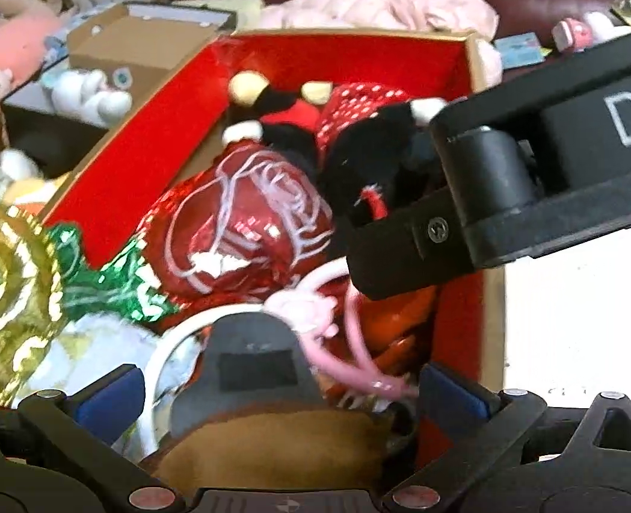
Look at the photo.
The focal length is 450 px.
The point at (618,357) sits 34.8 centimetres from the camera.
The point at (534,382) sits 35.4 centimetres from the camera.
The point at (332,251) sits 31.0 centimetres from the camera.
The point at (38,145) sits 70.1 centimetres from the camera.
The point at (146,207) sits 34.8 centimetres from the camera.
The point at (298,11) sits 90.0 centimetres from the camera.
